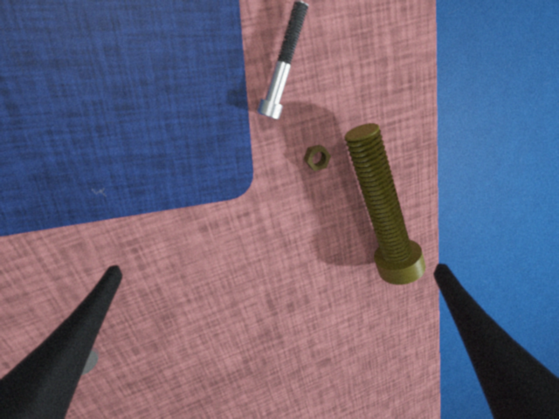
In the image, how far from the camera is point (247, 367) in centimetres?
24.2

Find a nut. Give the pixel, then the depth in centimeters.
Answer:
(321, 161), 19.8 centimeters

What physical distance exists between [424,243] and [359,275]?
0.183 feet

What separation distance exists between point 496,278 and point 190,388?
165.5cm

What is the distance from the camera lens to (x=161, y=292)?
200 millimetres

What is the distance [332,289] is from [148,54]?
181 mm

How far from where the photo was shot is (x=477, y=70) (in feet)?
3.59

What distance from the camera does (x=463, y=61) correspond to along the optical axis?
1.07 meters

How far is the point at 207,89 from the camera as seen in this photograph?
16.7 centimetres

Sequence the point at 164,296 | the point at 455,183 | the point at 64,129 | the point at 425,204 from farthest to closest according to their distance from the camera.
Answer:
the point at 455,183, the point at 425,204, the point at 164,296, the point at 64,129

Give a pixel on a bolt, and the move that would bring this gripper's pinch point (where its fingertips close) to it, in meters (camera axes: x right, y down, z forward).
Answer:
(283, 62), offset (0.002, -0.088, 0.070)

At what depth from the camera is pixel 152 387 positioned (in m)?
0.22

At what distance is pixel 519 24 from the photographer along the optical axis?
108.0 cm

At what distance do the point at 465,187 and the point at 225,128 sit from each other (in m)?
1.30

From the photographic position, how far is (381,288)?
10.04 inches

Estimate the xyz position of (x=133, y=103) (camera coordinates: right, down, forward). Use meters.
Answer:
(-0.068, -0.050, 0.159)

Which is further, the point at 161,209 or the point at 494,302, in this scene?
the point at 494,302

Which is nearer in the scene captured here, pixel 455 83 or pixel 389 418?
pixel 389 418

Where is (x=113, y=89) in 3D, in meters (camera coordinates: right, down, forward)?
(-0.075, -0.054, 0.154)
